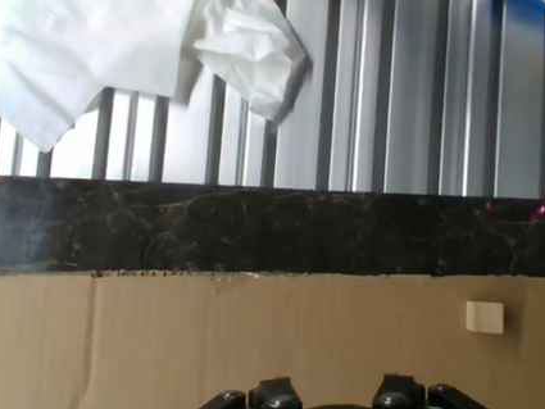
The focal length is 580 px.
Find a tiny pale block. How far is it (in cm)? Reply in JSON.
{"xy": [485, 313], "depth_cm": 38.1}
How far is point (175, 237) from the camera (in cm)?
40.9
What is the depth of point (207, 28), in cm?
41.8
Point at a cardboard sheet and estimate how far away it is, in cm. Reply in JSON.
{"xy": [82, 358], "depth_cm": 39.4}
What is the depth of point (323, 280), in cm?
40.3
